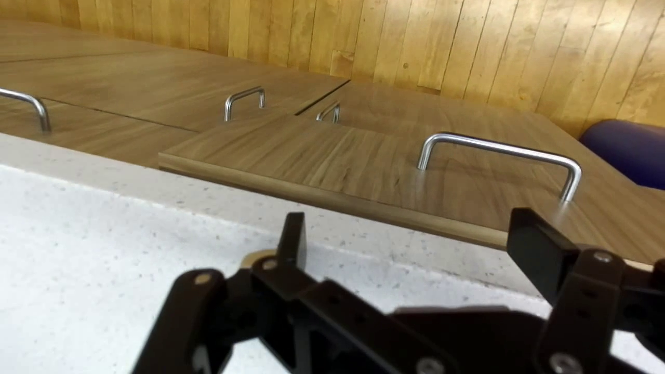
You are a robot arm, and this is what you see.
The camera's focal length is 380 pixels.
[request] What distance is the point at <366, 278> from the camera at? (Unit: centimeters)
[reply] About 18.2 cm.
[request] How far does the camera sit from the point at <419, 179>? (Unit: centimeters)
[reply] About 26.5 cm.
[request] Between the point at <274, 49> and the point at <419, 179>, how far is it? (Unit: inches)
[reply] About 33.4 in.
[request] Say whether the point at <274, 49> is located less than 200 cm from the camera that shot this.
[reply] Yes.
